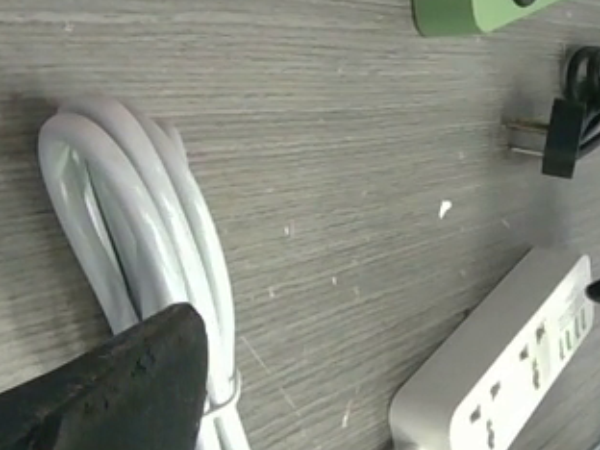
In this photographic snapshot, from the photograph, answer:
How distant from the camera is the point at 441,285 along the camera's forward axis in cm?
37.7

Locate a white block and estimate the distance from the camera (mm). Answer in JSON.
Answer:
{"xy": [493, 377], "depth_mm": 359}

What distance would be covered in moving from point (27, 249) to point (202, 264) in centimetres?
4.7

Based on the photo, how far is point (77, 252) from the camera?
0.21 meters

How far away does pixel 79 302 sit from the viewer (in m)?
0.23

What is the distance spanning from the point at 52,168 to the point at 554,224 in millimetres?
342

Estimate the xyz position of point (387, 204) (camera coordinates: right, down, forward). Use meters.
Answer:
(0.037, -0.008, 0.338)

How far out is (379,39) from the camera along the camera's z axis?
0.32 metres

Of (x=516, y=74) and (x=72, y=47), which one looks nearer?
(x=72, y=47)

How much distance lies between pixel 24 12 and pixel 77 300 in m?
0.07

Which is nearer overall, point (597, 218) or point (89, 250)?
point (89, 250)

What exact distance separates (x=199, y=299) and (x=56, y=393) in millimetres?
100

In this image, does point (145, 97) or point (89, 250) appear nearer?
point (89, 250)

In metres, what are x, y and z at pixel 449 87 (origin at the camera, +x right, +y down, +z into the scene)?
(0.067, -0.062, 0.367)

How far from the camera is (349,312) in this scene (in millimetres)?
325

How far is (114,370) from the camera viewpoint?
11.2 centimetres

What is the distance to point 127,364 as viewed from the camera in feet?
0.38

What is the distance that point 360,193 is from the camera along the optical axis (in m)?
0.32
